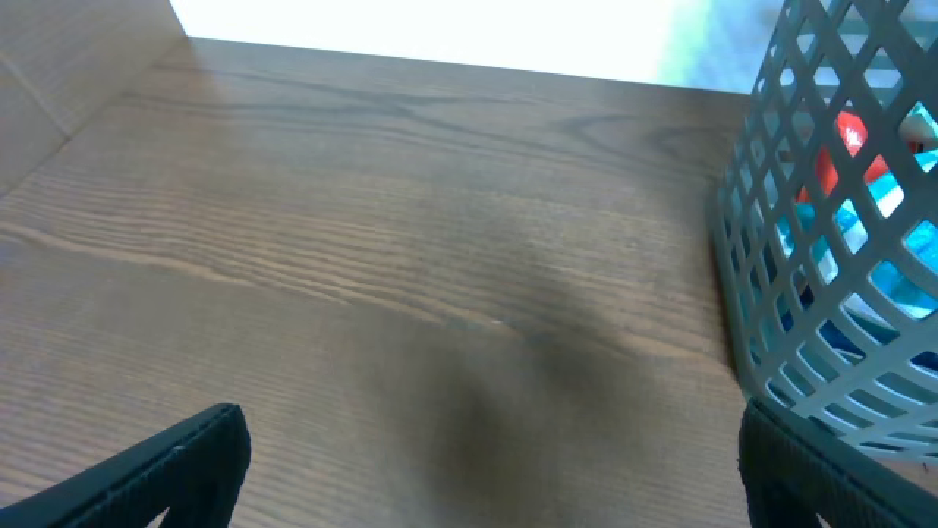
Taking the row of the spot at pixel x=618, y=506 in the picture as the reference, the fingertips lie above it.
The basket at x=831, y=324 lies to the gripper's right.
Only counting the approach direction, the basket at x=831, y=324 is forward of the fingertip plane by 11.8 centimeters.
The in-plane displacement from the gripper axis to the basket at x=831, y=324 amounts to 17.2 centimeters to the right and 5.2 centimeters down.
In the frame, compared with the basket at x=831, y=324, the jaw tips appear lower.
